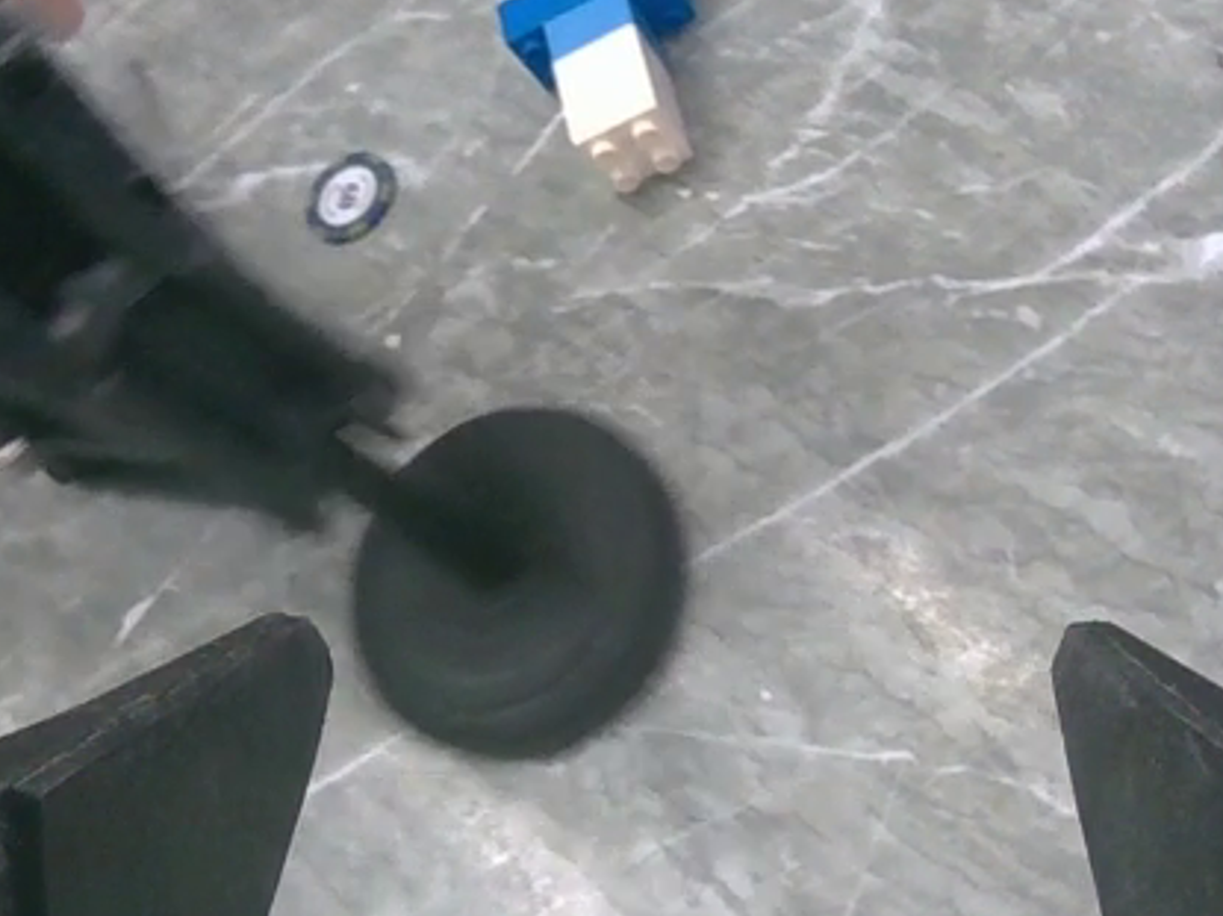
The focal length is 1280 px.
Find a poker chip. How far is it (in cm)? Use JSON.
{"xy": [355, 187], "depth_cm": 50.3}
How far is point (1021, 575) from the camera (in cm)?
35.7
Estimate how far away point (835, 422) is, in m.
0.39
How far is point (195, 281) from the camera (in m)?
0.28
